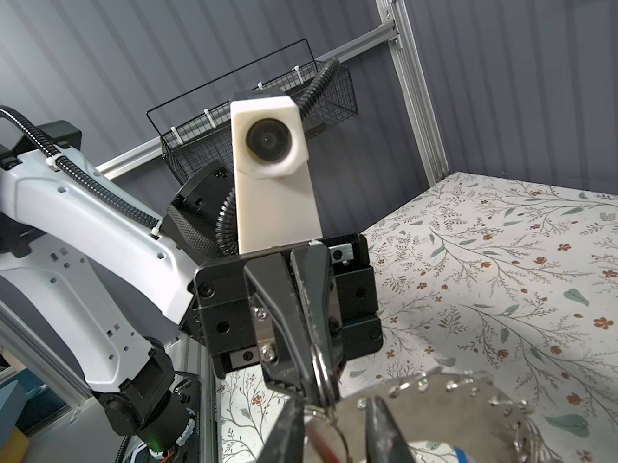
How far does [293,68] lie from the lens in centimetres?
71.2

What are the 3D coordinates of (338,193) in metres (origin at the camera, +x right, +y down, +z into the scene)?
(0.080, -0.094, 0.819)

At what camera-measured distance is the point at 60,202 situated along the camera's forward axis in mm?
285

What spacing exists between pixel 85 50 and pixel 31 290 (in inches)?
18.07

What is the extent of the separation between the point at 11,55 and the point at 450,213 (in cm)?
85.4

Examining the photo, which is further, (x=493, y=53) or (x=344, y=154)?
(x=344, y=154)

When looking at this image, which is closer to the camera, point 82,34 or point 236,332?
point 236,332

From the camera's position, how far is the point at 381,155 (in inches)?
32.86

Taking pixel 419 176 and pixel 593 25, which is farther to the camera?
pixel 419 176

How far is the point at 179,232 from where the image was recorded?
0.858ft

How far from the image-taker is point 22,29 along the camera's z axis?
579mm

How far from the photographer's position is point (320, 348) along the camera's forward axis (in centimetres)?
10.9

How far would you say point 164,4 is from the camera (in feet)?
2.055

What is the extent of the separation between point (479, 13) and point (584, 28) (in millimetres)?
191

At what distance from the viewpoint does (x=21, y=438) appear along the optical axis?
658mm

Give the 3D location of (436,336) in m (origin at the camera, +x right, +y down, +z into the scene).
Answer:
(0.177, 0.135, 0.415)

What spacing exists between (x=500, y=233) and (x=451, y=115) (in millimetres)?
357

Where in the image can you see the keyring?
[345,459]
